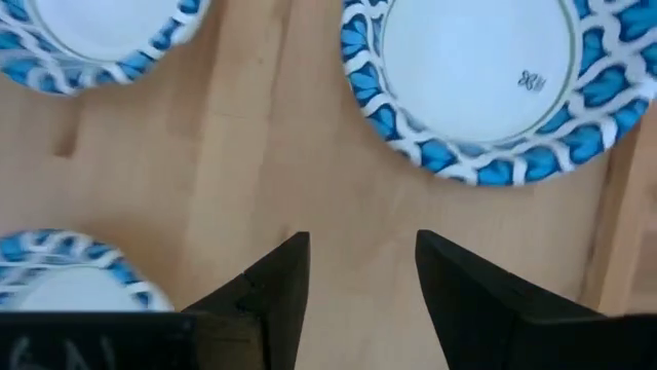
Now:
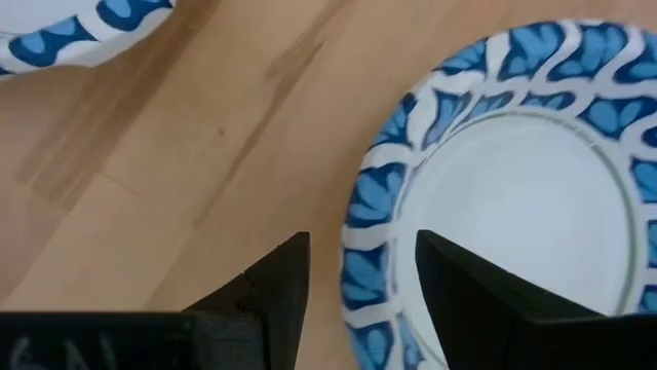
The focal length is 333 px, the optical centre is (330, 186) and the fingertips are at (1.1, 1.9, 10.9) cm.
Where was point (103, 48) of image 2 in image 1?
[188, 29]
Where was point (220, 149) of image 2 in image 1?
[264, 71]
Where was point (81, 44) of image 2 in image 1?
[178, 30]
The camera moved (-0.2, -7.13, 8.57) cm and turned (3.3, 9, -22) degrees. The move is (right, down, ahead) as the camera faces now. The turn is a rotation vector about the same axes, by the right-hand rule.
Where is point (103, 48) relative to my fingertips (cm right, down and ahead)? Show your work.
In image 1: (188, 29)
Lens distortion: small
With the camera's turn undone = (188, 29) rotated by (-3.3, -9, 22) degrees = (199, -11)
Parallax in x = 199 - 103 = 96 px
Pixels from centre = 199 - 330 = -131 px
Depth = (focal length * move right - pixels from centre * move ahead) / parallax = (333 * (-0.2) - (-131) * 8.57) / 96 = (-66.6 - (-1122.67)) / 96 = 1056.07 / 96 = 11.0 cm
Right of the camera: about -7.7 cm
Down from the camera: about -4.6 cm
Offset = (right, down, depth) - fingertips = (-7.7, -4.6, 11.0) - (1.1, 1.9, 10.9) = (-8.8, -6.5, 0.1) cm
Between the fingers? no
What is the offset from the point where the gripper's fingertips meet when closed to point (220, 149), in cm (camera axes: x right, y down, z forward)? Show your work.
In image 1: (264, 71)
Lens distortion: small
With the camera's turn undone = (264, 71) rotated by (-3.3, -9, 22) degrees = (257, 62)
Parallax in y = 62 - 149 = -87 px
Pixels from centre = 62 - 186 = -124 px
Depth = (focal length * move down - pixels from centre * move ahead) / parallax = (333 * (-7.13) - (-124) * 8.57) / (-87) = (-2374.29 - (-1062.68)) / (-87) = -1311.61 / (-87) = 15.1 cm
Right of the camera = (x - centre x) * depth / focal length = (220 - 330) * 15.1 / 333 = -5.0 cm
Down from the camera = (y - centre y) * depth / focal length = (149 - 186) * 15.1 / 333 = -1.7 cm
Offset = (right, down, depth) - fingertips = (-5.0, -1.7, 15.1) - (1.1, 1.9, 10.9) = (-6.1, -3.6, 4.2) cm
Between the fingers? no
